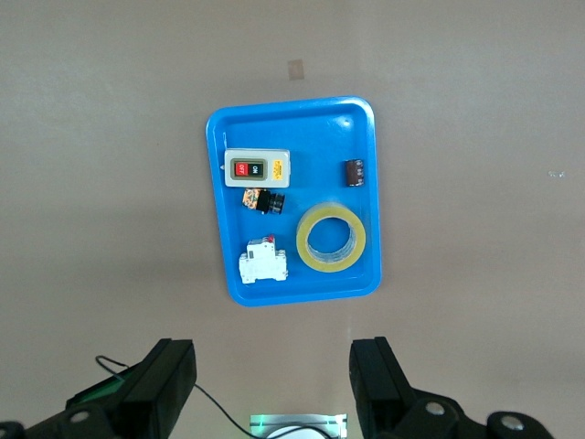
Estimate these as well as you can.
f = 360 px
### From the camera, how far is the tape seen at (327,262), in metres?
It's 0.589 metres away.

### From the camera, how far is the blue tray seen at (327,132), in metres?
It's 0.584 metres away.

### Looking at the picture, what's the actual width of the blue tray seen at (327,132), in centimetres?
26.2 centimetres wide.

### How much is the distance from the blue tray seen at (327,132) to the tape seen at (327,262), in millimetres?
Looks like 216 millimetres.

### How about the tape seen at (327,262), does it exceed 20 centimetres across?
No

